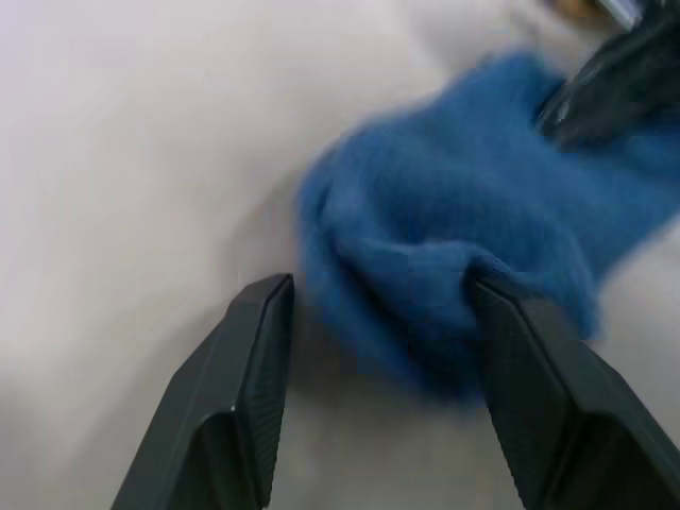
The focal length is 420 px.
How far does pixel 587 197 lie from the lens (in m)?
0.131

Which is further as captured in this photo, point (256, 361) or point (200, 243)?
point (200, 243)

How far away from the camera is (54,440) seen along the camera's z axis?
77 millimetres

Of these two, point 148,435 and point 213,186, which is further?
point 213,186

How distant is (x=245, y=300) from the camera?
8.5cm

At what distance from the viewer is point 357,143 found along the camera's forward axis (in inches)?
4.41

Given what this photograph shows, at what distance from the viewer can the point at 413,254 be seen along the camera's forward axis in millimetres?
89

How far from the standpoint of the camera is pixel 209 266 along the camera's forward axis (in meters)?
0.100

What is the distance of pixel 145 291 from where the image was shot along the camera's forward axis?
0.095 metres

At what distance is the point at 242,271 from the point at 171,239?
0.021 m

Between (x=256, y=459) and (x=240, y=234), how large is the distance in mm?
55

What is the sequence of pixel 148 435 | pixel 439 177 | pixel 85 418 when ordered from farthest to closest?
pixel 439 177 > pixel 85 418 > pixel 148 435

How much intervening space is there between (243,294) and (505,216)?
0.065 m

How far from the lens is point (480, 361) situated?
0.086 metres

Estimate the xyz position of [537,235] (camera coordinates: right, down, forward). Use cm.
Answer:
(4.8, -0.6, 10.2)

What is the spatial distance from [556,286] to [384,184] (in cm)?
4.6

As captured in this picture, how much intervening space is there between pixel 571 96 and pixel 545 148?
2.5 cm

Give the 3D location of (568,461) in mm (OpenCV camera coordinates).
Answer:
(34, 31, 62)

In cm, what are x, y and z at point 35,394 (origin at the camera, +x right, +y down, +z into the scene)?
(-5.9, 2.7, 8.0)

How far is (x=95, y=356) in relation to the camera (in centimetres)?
8.6

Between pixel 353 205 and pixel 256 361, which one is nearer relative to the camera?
pixel 256 361

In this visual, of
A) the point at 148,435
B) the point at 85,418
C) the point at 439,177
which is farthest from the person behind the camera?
the point at 439,177
